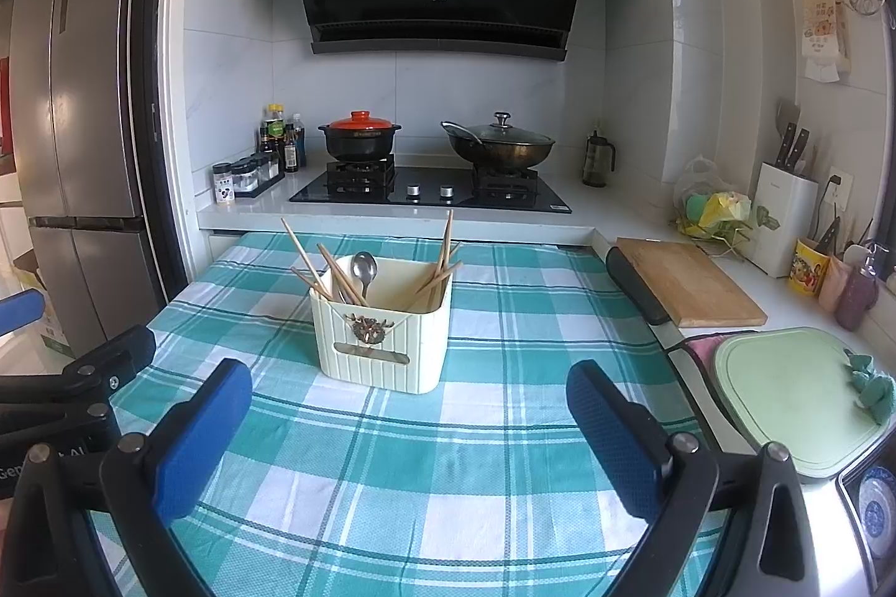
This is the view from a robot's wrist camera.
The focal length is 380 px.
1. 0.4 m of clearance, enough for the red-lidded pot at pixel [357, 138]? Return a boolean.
True
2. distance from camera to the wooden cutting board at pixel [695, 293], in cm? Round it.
51 cm
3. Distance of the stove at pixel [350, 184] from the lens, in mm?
1106 mm
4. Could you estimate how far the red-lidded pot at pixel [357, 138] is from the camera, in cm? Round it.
107 cm
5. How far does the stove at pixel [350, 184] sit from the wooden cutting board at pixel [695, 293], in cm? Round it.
92 cm
